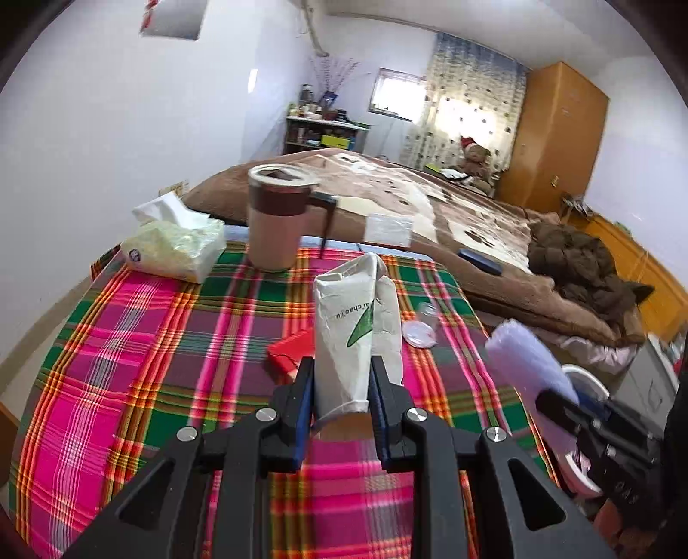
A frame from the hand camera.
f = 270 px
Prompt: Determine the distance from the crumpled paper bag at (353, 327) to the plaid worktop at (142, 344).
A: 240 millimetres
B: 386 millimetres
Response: A

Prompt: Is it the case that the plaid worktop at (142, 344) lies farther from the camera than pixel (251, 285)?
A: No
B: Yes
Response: A

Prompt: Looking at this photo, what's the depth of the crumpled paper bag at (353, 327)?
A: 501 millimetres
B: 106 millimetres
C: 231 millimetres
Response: B

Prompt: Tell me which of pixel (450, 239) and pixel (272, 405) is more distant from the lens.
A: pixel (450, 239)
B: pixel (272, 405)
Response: A

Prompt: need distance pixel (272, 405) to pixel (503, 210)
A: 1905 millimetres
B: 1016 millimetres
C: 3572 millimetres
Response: A

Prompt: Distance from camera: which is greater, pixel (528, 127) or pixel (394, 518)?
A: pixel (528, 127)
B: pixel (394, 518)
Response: A

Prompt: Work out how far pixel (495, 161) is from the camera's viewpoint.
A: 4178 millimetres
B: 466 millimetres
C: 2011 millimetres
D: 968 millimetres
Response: C

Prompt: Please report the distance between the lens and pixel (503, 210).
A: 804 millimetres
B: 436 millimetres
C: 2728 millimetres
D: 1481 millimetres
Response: D

